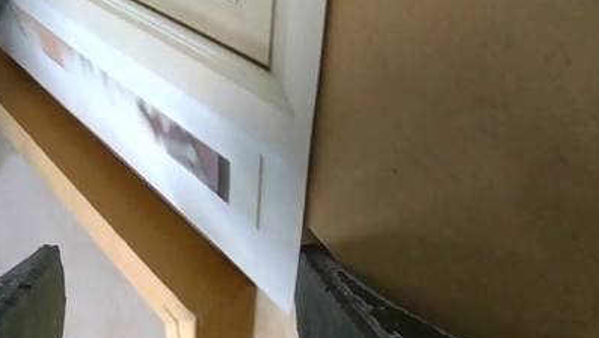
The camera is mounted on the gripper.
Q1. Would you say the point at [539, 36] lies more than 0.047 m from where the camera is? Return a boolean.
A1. true

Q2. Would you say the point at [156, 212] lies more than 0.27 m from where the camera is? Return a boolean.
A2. false

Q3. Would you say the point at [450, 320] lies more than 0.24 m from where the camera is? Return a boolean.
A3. false

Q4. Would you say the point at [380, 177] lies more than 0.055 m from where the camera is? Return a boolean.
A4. true

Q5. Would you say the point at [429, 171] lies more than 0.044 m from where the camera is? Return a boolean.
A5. true

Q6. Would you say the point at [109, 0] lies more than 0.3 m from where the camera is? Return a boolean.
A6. false

